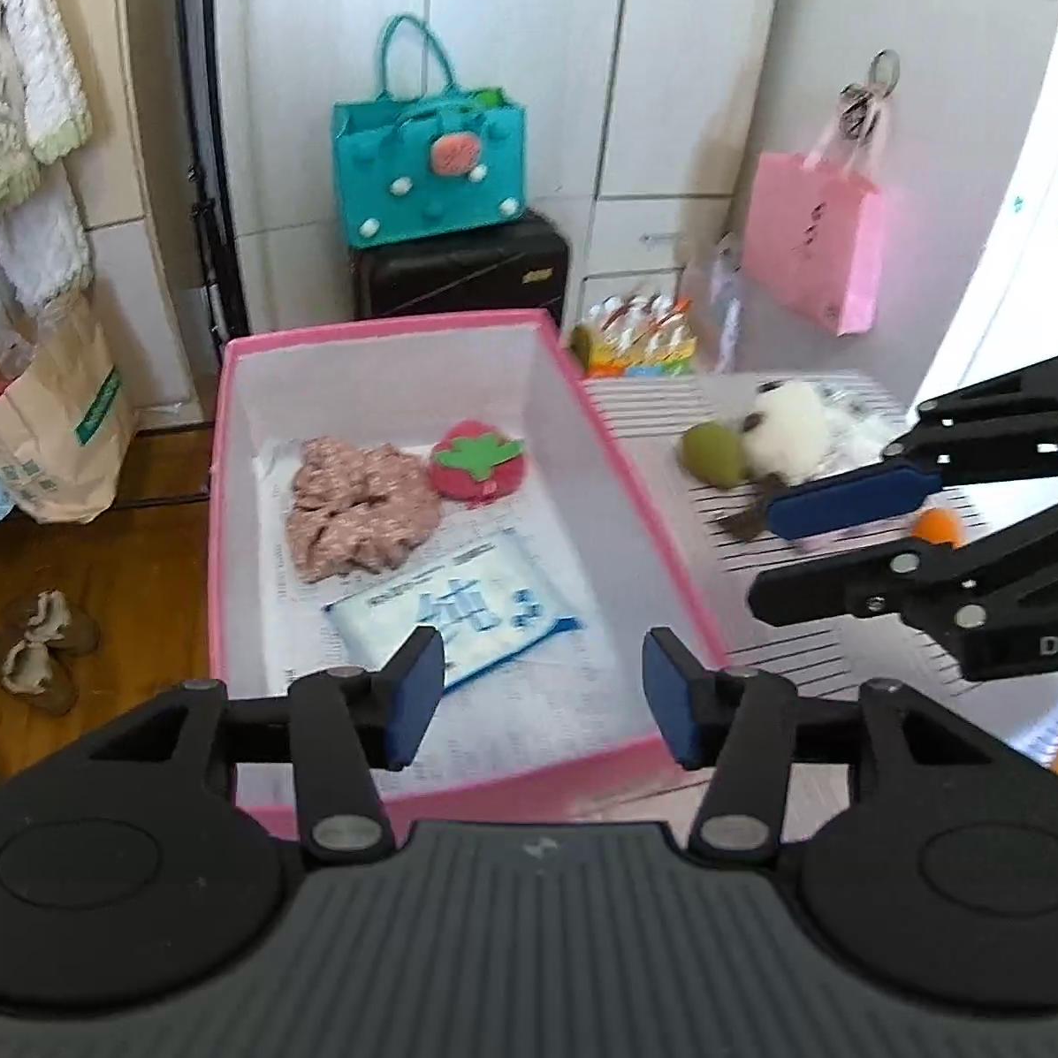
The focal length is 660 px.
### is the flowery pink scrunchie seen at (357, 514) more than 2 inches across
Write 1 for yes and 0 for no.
1

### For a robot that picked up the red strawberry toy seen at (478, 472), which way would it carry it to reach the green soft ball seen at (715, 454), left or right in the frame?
Right.

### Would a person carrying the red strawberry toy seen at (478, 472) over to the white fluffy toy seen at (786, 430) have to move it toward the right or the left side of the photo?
Right.

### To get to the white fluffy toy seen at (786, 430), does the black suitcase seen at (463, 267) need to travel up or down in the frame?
Down.

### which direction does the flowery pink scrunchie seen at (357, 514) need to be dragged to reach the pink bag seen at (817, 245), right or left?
Right.

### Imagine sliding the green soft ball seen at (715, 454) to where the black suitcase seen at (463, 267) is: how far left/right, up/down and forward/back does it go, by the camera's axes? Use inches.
Left by 9.8 inches, up by 12.7 inches, forward by 20.7 inches.

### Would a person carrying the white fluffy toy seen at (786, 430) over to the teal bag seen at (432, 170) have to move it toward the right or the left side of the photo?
Left.

